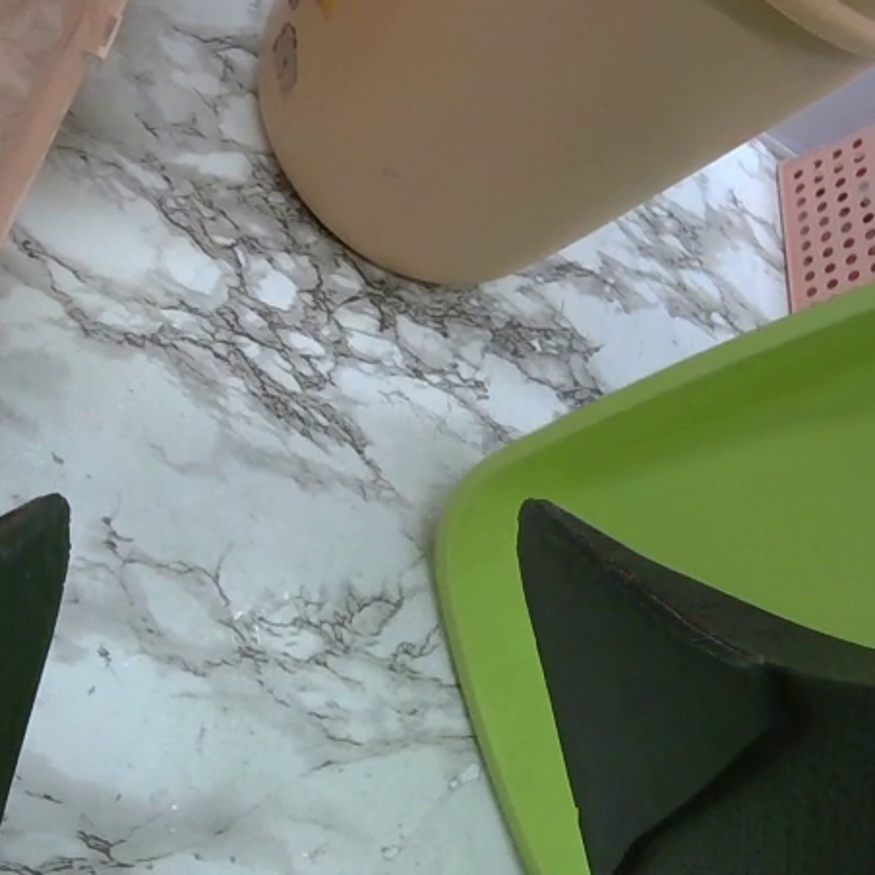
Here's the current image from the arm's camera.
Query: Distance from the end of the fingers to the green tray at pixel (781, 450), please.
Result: 19.6 centimeters
